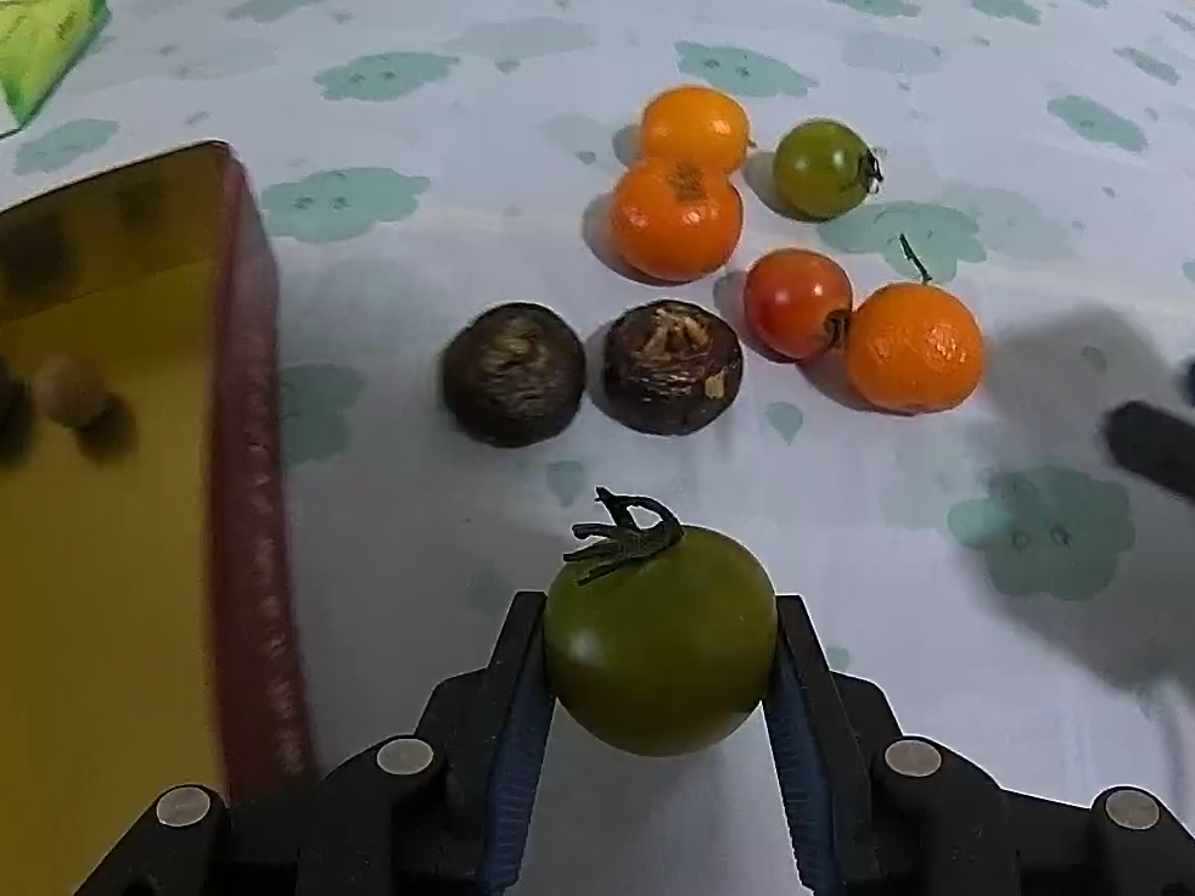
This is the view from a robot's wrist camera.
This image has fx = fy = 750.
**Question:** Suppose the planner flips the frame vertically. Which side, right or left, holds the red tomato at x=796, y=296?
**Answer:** right

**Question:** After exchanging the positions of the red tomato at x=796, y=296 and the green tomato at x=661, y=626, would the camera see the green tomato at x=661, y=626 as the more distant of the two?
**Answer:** yes

